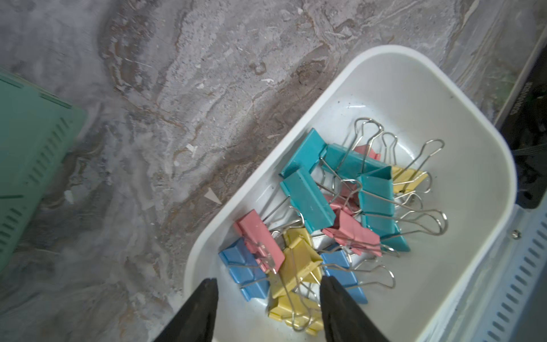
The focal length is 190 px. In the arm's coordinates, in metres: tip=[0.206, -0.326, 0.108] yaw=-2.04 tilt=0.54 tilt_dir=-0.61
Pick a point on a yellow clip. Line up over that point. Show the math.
Yellow clip: at (300, 255)
Going straight down, the gripper lands at: (261, 242)
Gap right in the image ≈ 0.035 m
Gap up in the image ≈ -0.012 m
Image right, in the arm's axes = (cos(yaw), sin(yaw)) = (cos(-2.04), sin(-2.04)) = (-0.452, -0.892)
Image up, in the arm's axes = (-sin(yaw), cos(yaw)) = (0.892, -0.452)
Move = gap right · image right + gap up · image up = 0.035 · (-0.452, -0.892) + (-0.012) · (0.892, -0.452) = (-0.027, -0.026) m
New position = tip + move = (0.206, -0.326) + (-0.027, -0.026) = (0.179, -0.352) m
Length of the move = √((-0.027)² + (-0.026)²) = 0.037 m
Lined up to begin with (within 0.02 m)? 0.037 ≥ 0.02, so no
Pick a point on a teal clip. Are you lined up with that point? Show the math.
Teal clip: at (299, 187)
Going straight down, the gripper lands at: (261, 242)
Gap right in the image ≈ 0.031 m
Gap up in the image ≈ 0.045 m
Image right, in the arm's axes = (cos(yaw), sin(yaw)) = (cos(-2.04), sin(-2.04)) = (-0.452, -0.892)
Image up, in the arm's axes = (-sin(yaw), cos(yaw)) = (0.892, -0.452)
Move = gap right · image right + gap up · image up = 0.031 · (-0.452, -0.892) + 0.045 · (0.892, -0.452) = (0.026, -0.048) m
New position = tip + move = (0.206, -0.326) + (0.026, -0.048) = (0.232, -0.374) m
Length of the move = √(0.026² + (-0.048)²) = 0.055 m
Lined up (within 0.02 m)? 0.055 ≥ 0.02, so no
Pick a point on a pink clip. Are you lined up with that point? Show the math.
Pink clip: at (249, 226)
Going straight down, the gripper lands at: (261, 242)
Gap right in the image ≈ -0.010 m
Gap up in the image ≈ 0.014 m
Image right, in the arm's axes = (cos(yaw), sin(yaw)) = (cos(-2.04), sin(-2.04)) = (-0.452, -0.892)
Image up, in the arm's axes = (-sin(yaw), cos(yaw)) = (0.892, -0.452)
Move = gap right · image right + gap up · image up = -0.010 · (-0.452, -0.892) + 0.014 · (0.892, -0.452) = (0.017, 0.003) m
New position = tip + move = (0.206, -0.326) + (0.017, 0.003) = (0.223, -0.323) m
Length of the move = √(0.017² + 0.003²) = 0.017 m
Lined up (within 0.02 m)? 0.017 < 0.02, so yes
